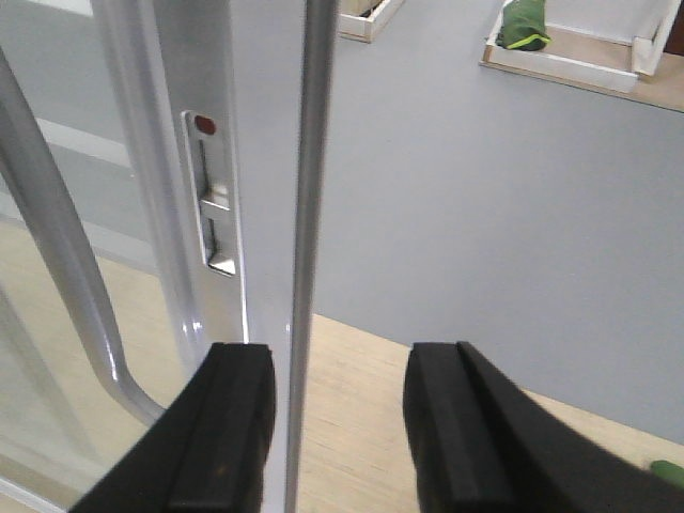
**I need to know which of point (569, 76) and point (549, 330) is farther from the camera. Answer in a sentence.**
In terms of distance to the camera, between point (569, 76) and point (549, 330) the larger belongs to point (569, 76).

**Figure out the depth difference between point (542, 44) and the closer point (589, 271)
In m, please. Answer in a sentence.**
The camera's distance to point (542, 44) is greater than its distance to point (589, 271) by 0.75 m.

**What's the depth to point (277, 355) (m)? Tell me briefly.**
The camera is separated from point (277, 355) by 0.32 m.

**Is point (546, 360) nearer the camera than point (171, 450), or is it the reverse? Answer in a sentence.**
Measured from the camera, the closer of point (546, 360) and point (171, 450) is point (171, 450).

